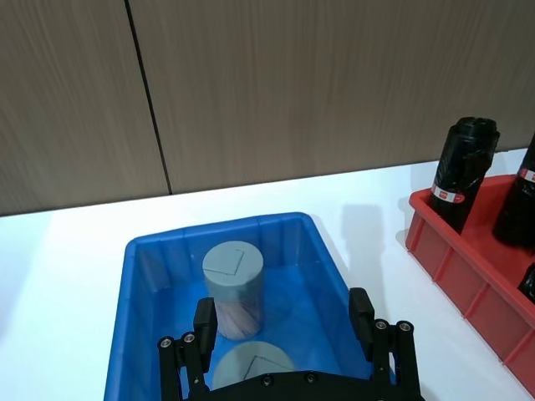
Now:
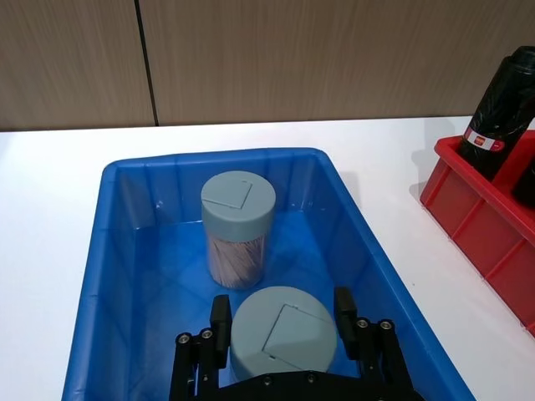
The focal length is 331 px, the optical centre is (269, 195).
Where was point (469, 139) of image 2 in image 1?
[435, 193]
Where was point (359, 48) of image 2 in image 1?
[341, 114]
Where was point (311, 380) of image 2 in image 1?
on the gripper
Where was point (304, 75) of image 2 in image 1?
[295, 140]
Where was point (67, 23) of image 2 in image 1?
[95, 123]
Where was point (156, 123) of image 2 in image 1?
[170, 192]
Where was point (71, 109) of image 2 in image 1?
[98, 187]
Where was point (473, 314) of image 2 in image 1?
[454, 352]
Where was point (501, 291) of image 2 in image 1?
[480, 329]
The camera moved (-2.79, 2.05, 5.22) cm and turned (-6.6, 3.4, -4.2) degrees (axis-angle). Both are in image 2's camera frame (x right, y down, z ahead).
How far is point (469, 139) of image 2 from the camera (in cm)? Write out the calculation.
Same point in image 1: (435, 193)
Lens distortion: small
With the camera's turn undone = (435, 193) rotated by (6.6, -3.4, 4.2) degrees = (413, 167)
Disparity in x = 413 - 469 = -56 px
Pixels from centre = 413 - 269 = 144 px
Depth = (focal length * move right - pixels from centre * move ahead) / disparity = (331 * (-2.79) - 144 * 5.22) / (-56) = (-923.49 - 751.68) / (-56) = -1675.17 / (-56) = 29.9 cm
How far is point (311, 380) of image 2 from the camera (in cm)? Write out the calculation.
Same point in image 1: it moves with the camera, so can't triangulate
Depth: about 13.5 cm
